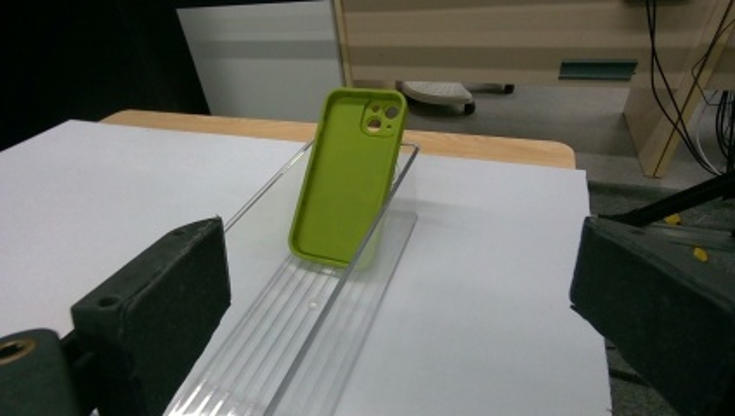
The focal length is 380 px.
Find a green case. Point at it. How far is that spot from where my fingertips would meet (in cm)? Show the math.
Where the fingertips would meet: at (396, 229), depth ~ 11.2 cm
Green case: at (345, 188), depth ~ 31.6 cm
Ahead = object depth - fingertip depth = 31.6 - 11.2 = 20.4 cm
Right of the fingertips ~ -2.6 cm
Down from the fingertips ~ -2.3 cm
Total distance = sqrt(ahead**2 + right**2 + down**2) = sqrt(20.4**2 + (-2.6)**2 + (-2.3)**2) = 20.7 cm
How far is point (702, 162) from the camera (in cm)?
127.4
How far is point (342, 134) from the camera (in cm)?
33.0
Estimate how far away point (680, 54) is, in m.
1.109
